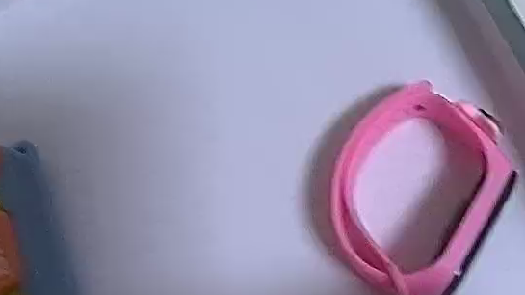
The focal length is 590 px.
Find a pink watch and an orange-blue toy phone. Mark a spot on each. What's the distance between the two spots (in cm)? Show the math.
Pink watch: pixel (464, 123), depth: about 17.3 cm
Orange-blue toy phone: pixel (9, 254), depth: about 16.7 cm
Difference in the image plane: about 14.6 cm
Depth difference = 17.3 - 16.7 = 0.6 cm
Total distance = sqrt(difference in the image plane^2 + depth difference^2) = sqrt(14.6^2 + 0.6^2) = 14.6 cm
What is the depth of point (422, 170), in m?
0.184
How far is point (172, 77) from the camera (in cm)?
20.8
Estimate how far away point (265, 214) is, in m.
0.185
